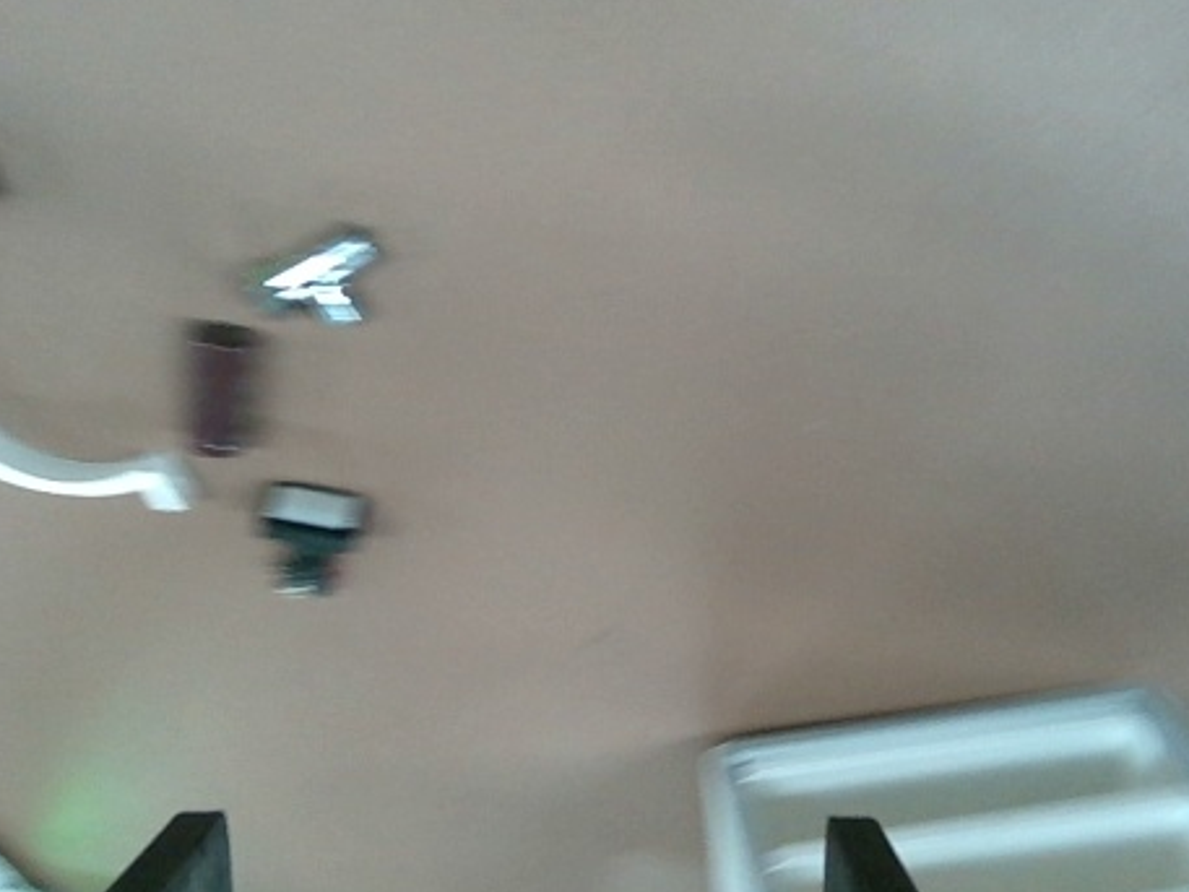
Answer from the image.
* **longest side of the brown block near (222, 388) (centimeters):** 6.5
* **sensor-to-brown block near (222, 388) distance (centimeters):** 48.0
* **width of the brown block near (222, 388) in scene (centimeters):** 3.5
